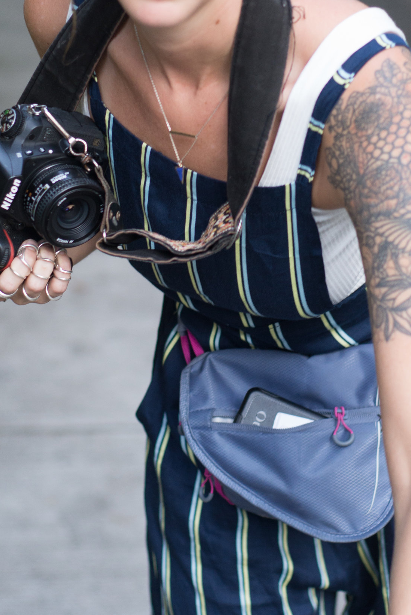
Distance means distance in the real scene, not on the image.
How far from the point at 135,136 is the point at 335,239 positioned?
30 cm

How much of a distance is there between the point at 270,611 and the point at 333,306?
1.38ft

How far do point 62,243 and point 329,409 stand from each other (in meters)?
0.42

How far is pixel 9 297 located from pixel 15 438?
1.93 m

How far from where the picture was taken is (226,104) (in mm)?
1644

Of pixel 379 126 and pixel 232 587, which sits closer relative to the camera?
pixel 379 126

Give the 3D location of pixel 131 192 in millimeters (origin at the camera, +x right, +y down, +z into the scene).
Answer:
(-100, -156, 1740)

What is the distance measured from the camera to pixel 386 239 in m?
1.42

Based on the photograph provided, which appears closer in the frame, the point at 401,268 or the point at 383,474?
the point at 401,268

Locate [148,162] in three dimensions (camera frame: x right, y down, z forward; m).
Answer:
(-0.07, -0.19, 1.69)

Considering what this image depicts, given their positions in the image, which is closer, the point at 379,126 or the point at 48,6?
the point at 379,126

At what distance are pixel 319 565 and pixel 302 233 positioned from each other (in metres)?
0.47

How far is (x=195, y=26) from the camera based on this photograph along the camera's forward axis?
5.16 ft

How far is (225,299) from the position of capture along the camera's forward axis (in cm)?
171

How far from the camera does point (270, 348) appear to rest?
177 centimetres

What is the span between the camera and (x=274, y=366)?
175 centimetres

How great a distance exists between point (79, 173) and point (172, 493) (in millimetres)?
479

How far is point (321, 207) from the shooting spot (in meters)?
1.60

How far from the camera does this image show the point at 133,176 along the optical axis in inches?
67.9

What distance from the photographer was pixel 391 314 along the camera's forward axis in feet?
4.62

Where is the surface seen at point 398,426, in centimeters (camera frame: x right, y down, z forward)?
(20, 13, 137)
